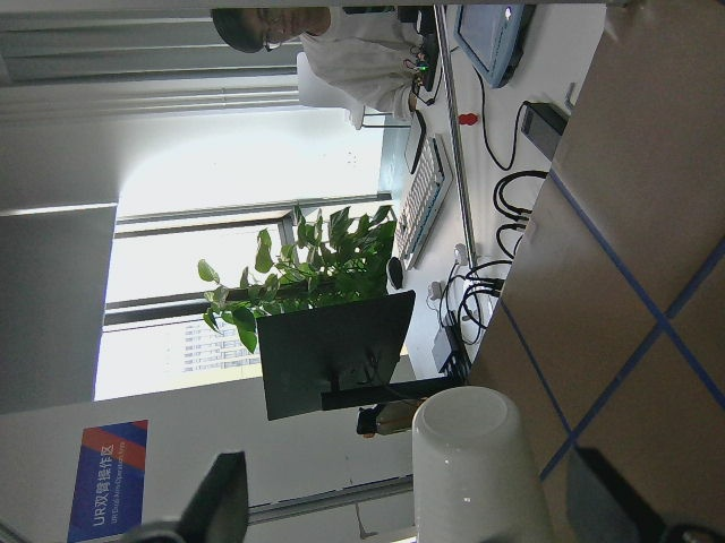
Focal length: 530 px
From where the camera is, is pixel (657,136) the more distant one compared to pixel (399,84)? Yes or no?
No

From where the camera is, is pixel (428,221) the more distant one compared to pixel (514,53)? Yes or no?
Yes

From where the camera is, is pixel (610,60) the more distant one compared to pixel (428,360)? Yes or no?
No

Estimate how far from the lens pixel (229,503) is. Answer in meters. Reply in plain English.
Roughly 0.128m.

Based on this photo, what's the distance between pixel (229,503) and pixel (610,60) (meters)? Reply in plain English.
0.551m

